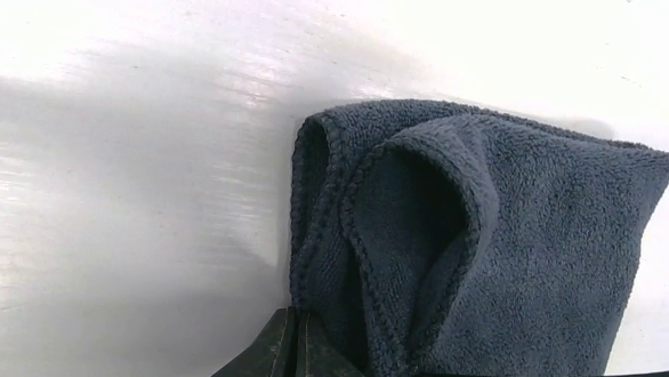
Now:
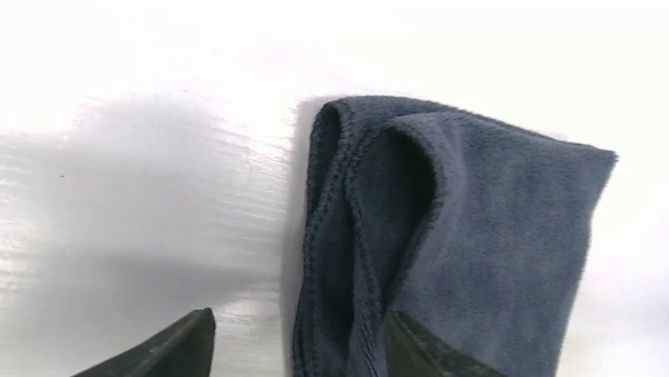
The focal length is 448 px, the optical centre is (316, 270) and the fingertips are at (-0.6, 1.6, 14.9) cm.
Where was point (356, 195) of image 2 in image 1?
[357, 230]
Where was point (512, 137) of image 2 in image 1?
[547, 143]
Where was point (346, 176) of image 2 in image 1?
[341, 208]
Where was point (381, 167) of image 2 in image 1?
[386, 191]
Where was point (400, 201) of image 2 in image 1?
[411, 228]
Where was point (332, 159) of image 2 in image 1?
[320, 188]
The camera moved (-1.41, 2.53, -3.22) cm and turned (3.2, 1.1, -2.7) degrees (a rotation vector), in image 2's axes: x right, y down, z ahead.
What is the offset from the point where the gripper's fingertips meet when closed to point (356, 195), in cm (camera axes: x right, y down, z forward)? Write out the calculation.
In image 1: (357, 230)
Lens distortion: small
Without the rotation = (357, 230) rotated by (-3.2, -1.1, 2.7) degrees = (349, 257)
Shift in y = 257 - 195 = 62 px
Pixels from centre = 257 - 270 = -13 px
Depth = (focal length · move down - pixels from centre · move ahead) / shift = (448 · 2.53 - (-13) · (-3.22)) / 62 = (1133.44 - 41.86) / 62 = 1091.58 / 62 = 17.6 cm
Right of the camera = (x - centre x) · depth / focal length = (356 - 316) · 17.6 / 448 = 1.6 cm
Down from the camera = (y - centre y) · depth / focal length = (195 - 270) · 17.6 / 448 = -2.9 cm
Offset = (right, down, depth) - fingertips = (1.6, -2.9, 17.6) - (-0.6, 1.6, 14.9) = (2.2, -4.5, 2.7) cm
Would closing now pinch that exact spot? no
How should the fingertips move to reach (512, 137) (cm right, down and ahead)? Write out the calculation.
In image 1: (547, 143)
Lens distortion: small
Without the rotation = (547, 143) rotated by (-3.2, -1.1, 2.7) degrees = (538, 181)
Shift in y = 181 - 137 = 44 px
Pixels from centre = 181 - 270 = -89 px
Depth = (focal length · move down - pixels from centre · move ahead) / shift = (448 · 2.53 - (-89) · (-3.22)) / 44 = (1133.44 - 286.58) / 44 = 846.86 / 44 = 19.2 cm
Right of the camera = (x - centre x) · depth / focal length = (512 - 316) · 19.2 / 448 = 8.4 cm
Down from the camera = (y - centre y) · depth / focal length = (137 - 270) · 19.2 / 448 = -5.7 cm
Offset = (right, down, depth) - fingertips = (8.4, -5.7, 19.2) - (-0.6, 1.6, 14.9) = (9.0, -7.3, 4.3) cm
Would closing now pinch that exact spot? no
